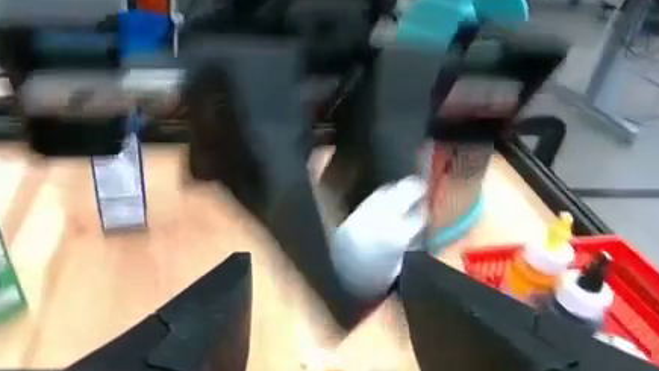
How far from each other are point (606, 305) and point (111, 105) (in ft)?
0.995

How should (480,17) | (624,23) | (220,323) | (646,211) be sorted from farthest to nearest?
(624,23)
(646,211)
(480,17)
(220,323)

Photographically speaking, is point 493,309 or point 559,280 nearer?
point 493,309

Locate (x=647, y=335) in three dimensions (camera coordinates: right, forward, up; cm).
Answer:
(24.2, 40.1, -11.5)

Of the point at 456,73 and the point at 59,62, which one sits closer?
the point at 59,62

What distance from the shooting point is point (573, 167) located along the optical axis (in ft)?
8.083

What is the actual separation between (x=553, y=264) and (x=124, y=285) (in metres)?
0.315

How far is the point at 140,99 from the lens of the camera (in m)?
0.152

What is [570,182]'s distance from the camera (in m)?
2.335

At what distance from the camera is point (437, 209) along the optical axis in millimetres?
469

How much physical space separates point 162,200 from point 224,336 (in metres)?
0.427

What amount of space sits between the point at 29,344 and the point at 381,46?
12.62 inches

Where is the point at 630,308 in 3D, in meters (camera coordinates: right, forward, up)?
(0.239, 0.417, -0.098)

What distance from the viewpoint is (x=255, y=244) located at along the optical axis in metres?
0.444

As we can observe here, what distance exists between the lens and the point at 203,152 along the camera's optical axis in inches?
6.10

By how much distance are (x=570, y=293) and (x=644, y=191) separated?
7.900 ft

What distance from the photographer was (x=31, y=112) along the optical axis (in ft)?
0.480

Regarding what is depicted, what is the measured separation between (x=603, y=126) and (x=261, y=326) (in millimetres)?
2991

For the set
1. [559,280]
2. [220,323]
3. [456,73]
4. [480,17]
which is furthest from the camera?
[480,17]

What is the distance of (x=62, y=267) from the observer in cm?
38.5

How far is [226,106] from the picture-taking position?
5.37 inches

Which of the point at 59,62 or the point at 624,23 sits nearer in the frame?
the point at 59,62

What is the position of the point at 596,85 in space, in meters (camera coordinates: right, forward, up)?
(1.473, 2.901, 0.559)
